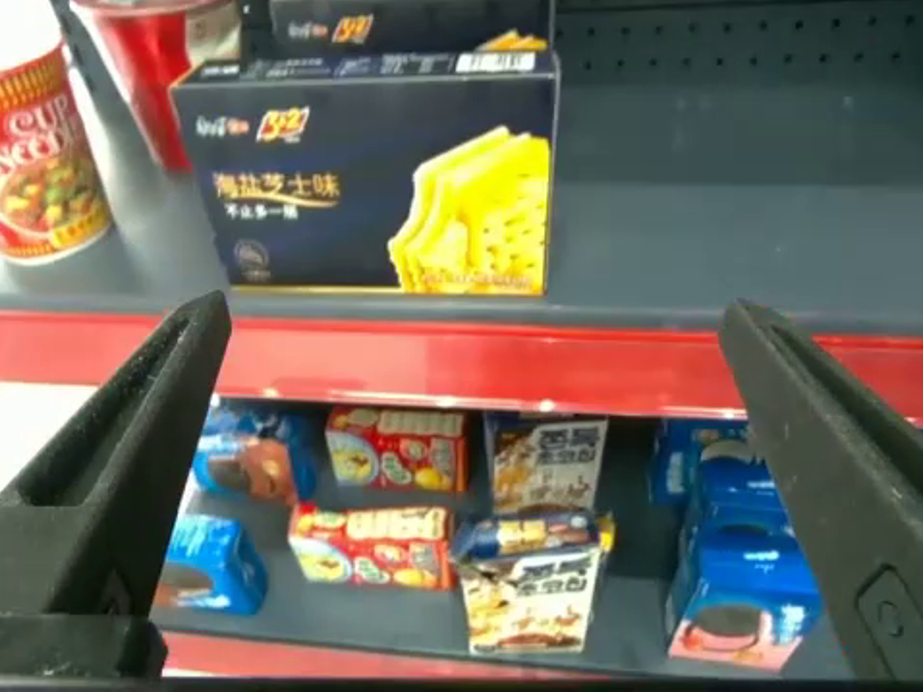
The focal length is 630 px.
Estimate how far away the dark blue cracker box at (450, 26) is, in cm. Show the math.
Actual size: about 15.9 cm
Opposite edges: (273, 26), (551, 26)
Size in the image = 551 - 273 = 278 px
Distance from the camera = focal length * actual size / size in the image = 630 * 15.9 / 278 = 36.0 cm
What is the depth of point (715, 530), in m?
0.529
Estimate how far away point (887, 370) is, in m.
0.279
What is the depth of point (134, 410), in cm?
9.4
